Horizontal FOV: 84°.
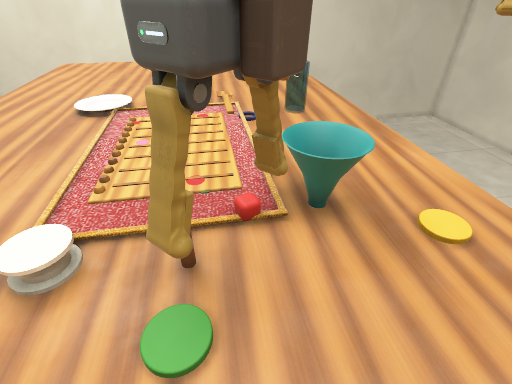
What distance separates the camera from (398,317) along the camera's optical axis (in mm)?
261

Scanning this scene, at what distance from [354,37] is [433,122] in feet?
3.905

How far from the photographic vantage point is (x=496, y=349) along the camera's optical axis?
237 millimetres

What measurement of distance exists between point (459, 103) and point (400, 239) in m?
3.012

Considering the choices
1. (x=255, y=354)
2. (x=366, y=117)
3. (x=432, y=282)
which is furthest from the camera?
(x=366, y=117)

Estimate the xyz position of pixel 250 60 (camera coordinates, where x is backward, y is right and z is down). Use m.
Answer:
(-0.130, -0.003, -0.061)

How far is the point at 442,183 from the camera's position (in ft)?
1.473

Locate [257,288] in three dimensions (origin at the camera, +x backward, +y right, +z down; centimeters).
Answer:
(-28.6, 0.2, 9.8)

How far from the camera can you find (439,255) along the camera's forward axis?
0.323m

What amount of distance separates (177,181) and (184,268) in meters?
0.186

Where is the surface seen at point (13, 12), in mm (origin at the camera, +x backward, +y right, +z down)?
(-1907, -1638, -1213)

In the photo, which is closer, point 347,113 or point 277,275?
point 277,275

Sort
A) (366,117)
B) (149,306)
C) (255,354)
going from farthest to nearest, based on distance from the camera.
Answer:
(366,117), (149,306), (255,354)

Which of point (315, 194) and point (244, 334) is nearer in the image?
point (244, 334)

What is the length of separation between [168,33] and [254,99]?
9.7cm

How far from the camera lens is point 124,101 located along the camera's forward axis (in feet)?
2.464

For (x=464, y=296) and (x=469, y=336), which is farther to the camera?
(x=464, y=296)

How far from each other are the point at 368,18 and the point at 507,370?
274.2 centimetres

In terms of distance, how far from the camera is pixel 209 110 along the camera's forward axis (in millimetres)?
724

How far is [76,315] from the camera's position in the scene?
0.261 m

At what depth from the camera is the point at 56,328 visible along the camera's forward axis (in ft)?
0.823

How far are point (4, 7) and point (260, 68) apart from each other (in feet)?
8.857

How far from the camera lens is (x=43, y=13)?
193.9 cm
